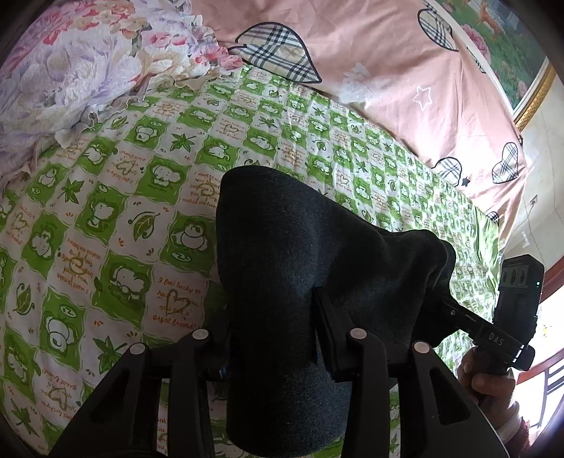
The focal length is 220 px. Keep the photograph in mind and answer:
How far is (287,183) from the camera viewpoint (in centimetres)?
12.7

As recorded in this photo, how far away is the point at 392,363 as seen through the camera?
63mm

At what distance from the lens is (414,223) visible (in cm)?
33.8

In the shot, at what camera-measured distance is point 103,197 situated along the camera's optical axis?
131 millimetres

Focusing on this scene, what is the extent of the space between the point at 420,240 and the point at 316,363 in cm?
14.8

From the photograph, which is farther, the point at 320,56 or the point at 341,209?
the point at 320,56

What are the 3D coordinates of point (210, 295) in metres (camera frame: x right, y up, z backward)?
(-0.046, -0.041, -0.142)

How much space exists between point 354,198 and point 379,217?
47 millimetres

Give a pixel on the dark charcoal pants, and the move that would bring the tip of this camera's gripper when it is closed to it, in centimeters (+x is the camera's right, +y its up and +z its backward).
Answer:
(299, 267), offset (1.1, 2.0, 2.6)

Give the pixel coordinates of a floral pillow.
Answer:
(70, 70)

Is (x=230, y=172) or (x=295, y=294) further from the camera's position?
(x=230, y=172)

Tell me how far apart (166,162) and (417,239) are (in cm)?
23.7

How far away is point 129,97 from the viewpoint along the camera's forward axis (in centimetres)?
17.7

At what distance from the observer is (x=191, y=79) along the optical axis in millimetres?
245

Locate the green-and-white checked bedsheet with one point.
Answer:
[116,225]

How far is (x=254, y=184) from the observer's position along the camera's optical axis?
118 millimetres

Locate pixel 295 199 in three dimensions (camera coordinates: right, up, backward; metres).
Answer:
(0.010, 0.021, -0.122)

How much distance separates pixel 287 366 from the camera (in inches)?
3.13

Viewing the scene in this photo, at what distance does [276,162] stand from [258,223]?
0.144 metres

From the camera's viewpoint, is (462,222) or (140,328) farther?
(462,222)
